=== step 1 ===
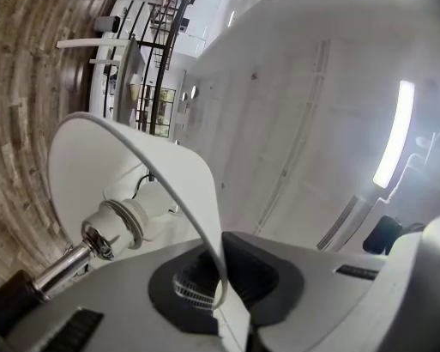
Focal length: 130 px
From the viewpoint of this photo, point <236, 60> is 3.08 m away.
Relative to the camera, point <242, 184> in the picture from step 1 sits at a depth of 3.48 m.
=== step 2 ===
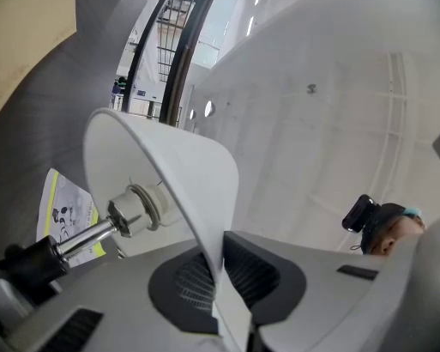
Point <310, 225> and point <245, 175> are 1.78 m apart.
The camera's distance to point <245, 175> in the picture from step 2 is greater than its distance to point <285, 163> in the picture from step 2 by 0.82 m.
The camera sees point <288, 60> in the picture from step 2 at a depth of 1.98 m.
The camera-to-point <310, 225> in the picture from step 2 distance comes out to 1.96 m.
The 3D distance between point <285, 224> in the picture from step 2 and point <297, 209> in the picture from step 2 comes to 0.42 m.
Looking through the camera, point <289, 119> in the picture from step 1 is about 2.29 m away.
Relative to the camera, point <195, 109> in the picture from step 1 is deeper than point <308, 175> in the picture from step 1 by 3.12 m.
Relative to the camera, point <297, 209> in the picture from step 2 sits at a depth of 2.17 m.
